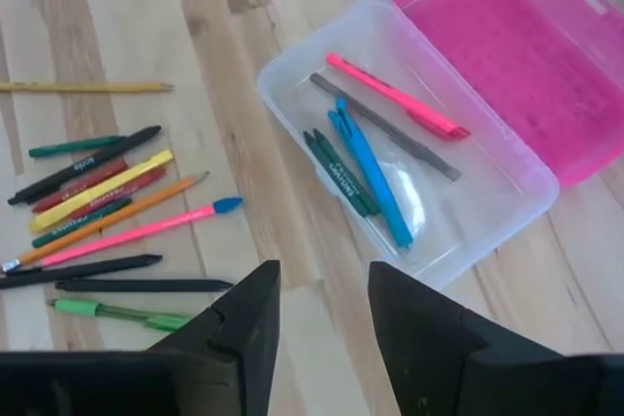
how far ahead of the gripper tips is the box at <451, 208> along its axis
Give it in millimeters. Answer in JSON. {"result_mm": 187}
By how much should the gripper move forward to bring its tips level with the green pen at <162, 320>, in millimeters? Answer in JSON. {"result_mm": 145}
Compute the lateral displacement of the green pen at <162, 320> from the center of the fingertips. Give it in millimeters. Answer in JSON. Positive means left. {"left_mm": 110}
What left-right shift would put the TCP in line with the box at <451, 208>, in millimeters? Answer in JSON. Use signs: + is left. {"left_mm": -118}
